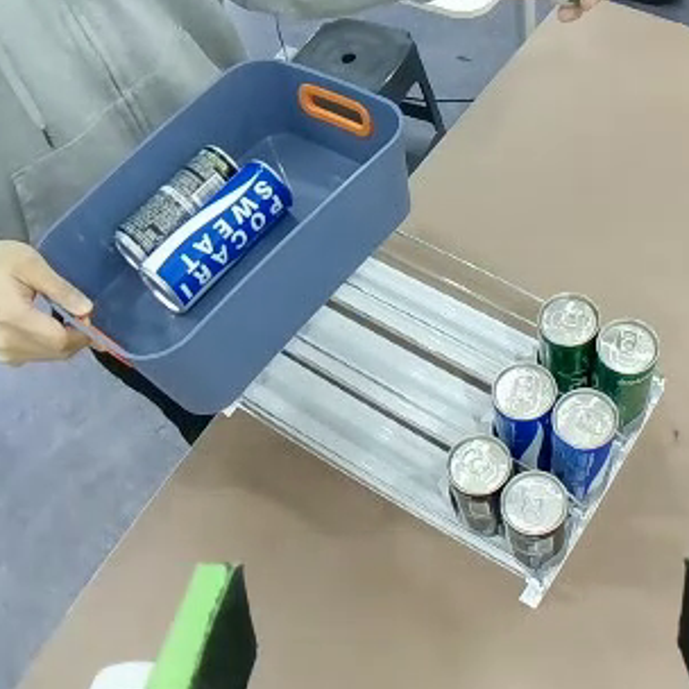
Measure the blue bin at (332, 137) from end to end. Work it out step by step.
True span ≈ 29.2 cm
Edge pixels: (112, 349), (352, 89)
Span in the image = √((352 − 112)² + (349 − 89)²) = 354 px
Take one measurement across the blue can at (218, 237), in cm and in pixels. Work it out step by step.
True span ≈ 4.9 cm
Edge pixels: (197, 216), (240, 260)
Span in the image = √((240 − 197)² + (260 − 216)²) = 62 px
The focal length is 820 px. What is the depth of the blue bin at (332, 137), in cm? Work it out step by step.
Distance from the camera = focal length × true span / span in the image = 820 × 29.2 / 354 = 67.6 cm
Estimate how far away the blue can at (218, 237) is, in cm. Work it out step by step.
Distance from the camera = focal length × true span / span in the image = 820 × 4.9 / 62 = 64.8 cm
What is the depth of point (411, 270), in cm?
87.9
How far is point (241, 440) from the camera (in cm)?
79.0
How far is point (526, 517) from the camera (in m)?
0.603
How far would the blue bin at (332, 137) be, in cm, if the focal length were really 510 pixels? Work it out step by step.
Distance from the camera = focal length × true span / span in the image = 510 × 29.2 / 354 = 42.1 cm
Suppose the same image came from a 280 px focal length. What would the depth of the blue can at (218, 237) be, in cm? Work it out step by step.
Distance from the camera = focal length × true span / span in the image = 280 × 4.9 / 62 = 22.1 cm
